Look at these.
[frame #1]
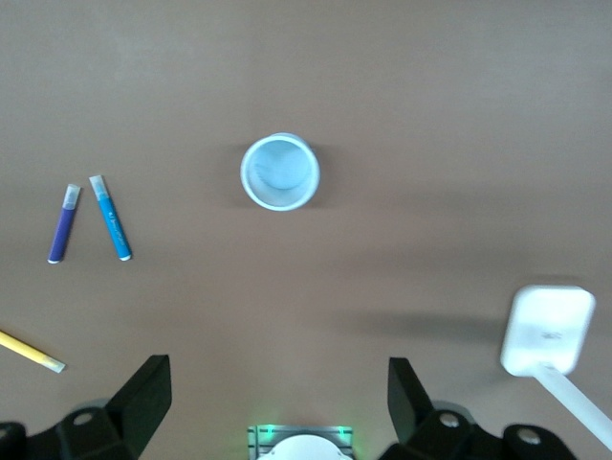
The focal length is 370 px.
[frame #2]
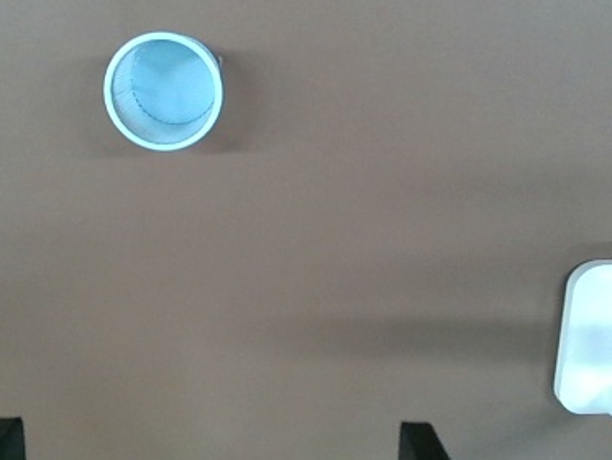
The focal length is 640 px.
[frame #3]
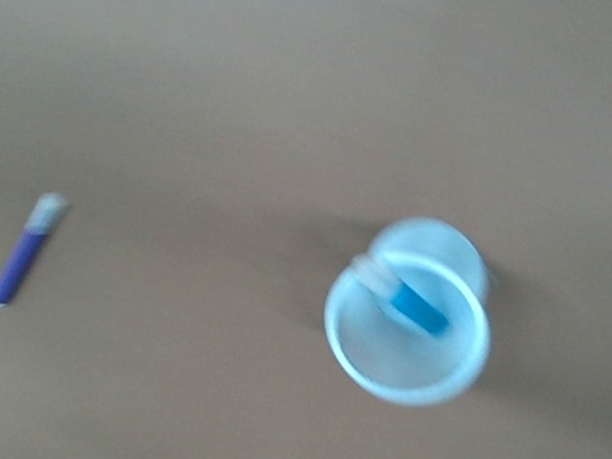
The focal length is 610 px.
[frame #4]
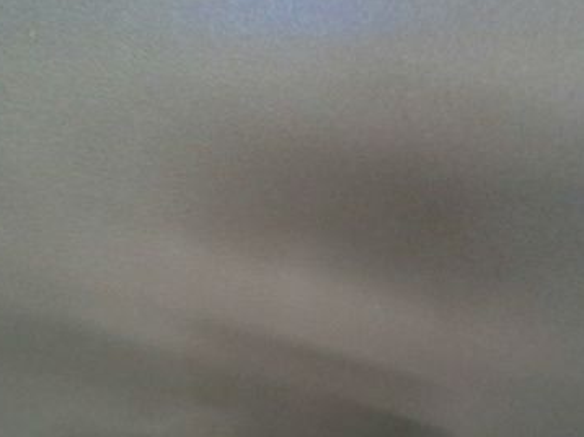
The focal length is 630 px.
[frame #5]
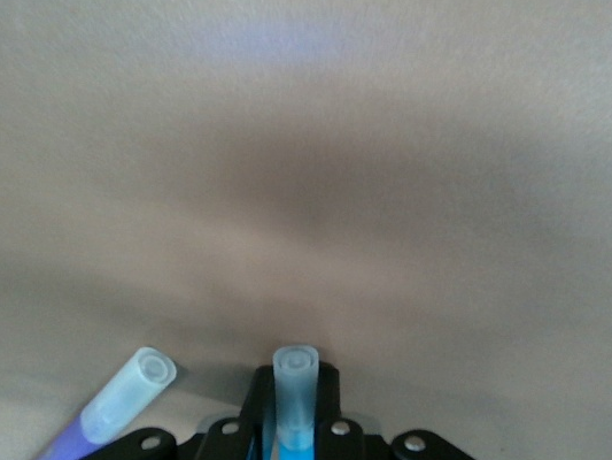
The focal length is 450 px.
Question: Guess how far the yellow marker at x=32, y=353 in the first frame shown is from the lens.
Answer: The range from the camera to the yellow marker at x=32, y=353 in the first frame shown is 61.7 centimetres.

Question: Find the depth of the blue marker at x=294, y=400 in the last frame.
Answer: The blue marker at x=294, y=400 in the last frame is at a depth of 14.3 centimetres.

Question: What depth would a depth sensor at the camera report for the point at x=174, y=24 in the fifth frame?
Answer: The point at x=174, y=24 in the fifth frame has a depth from the camera of 11.8 centimetres.

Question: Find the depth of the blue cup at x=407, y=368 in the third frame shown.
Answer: From where the picture was taken, the blue cup at x=407, y=368 in the third frame shown is about 38.2 centimetres away.

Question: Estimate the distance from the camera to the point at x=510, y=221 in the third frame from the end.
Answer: The point at x=510, y=221 in the third frame from the end lies at roughly 40.2 centimetres from the camera.

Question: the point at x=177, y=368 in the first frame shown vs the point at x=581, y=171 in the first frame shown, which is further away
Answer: As for the point at x=177, y=368 in the first frame shown and the point at x=581, y=171 in the first frame shown, the farther away is the point at x=177, y=368 in the first frame shown.

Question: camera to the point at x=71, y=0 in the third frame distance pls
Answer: From the lens, the point at x=71, y=0 in the third frame is about 46.3 centimetres away.

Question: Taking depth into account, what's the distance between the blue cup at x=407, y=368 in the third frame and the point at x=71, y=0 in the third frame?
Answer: The 3D distance between the blue cup at x=407, y=368 in the third frame and the point at x=71, y=0 in the third frame comes to 35.9 centimetres.

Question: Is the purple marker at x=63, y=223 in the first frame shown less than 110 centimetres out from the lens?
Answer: Yes.

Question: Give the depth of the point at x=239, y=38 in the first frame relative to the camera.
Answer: Relative to the camera, the point at x=239, y=38 in the first frame sits at a depth of 48.0 centimetres.

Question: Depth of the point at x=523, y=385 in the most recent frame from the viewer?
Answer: In camera coordinates, the point at x=523, y=385 in the most recent frame has a depth of 15.6 centimetres.

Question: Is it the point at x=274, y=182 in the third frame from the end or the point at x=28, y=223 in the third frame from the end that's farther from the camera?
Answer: Comparing the point at x=28, y=223 in the third frame from the end and the point at x=274, y=182 in the third frame from the end, the more distant object is the point at x=28, y=223 in the third frame from the end.

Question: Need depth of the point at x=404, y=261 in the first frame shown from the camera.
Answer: Measured from the camera, the point at x=404, y=261 in the first frame shown is 57.9 centimetres away.

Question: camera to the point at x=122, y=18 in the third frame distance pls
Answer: The camera sees the point at x=122, y=18 in the third frame at a depth of 45.4 centimetres.

